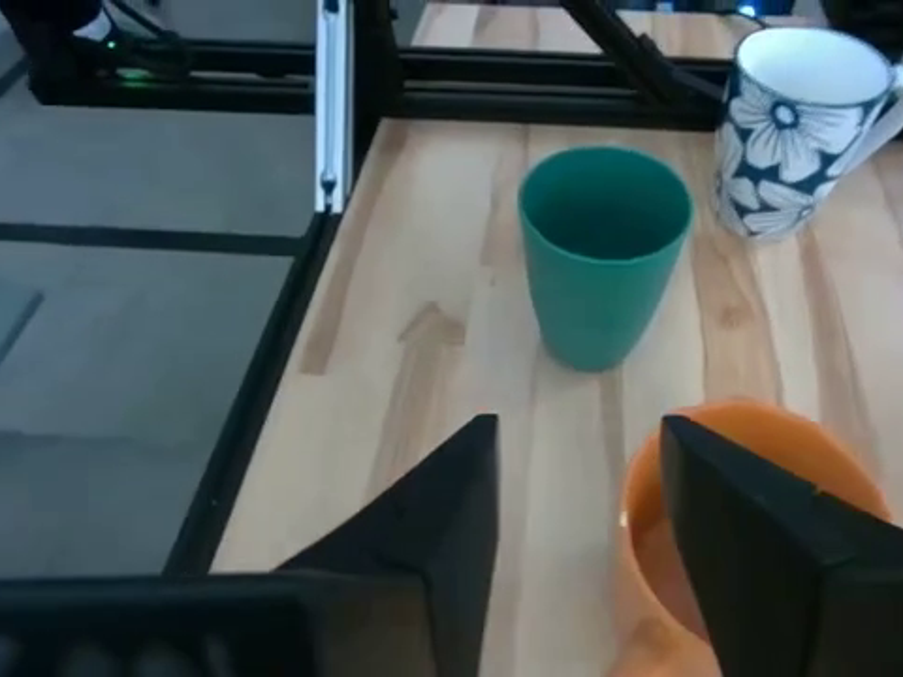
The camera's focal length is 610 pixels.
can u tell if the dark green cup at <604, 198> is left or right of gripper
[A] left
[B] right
[B]

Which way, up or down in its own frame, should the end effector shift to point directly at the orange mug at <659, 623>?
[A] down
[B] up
[A]

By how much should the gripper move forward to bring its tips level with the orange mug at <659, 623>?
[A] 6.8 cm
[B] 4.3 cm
[B]

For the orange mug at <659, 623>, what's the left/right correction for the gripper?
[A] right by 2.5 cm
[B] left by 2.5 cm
[A]

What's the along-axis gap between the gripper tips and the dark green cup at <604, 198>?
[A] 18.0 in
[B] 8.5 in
[B]

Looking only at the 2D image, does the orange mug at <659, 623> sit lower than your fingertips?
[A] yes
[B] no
[A]

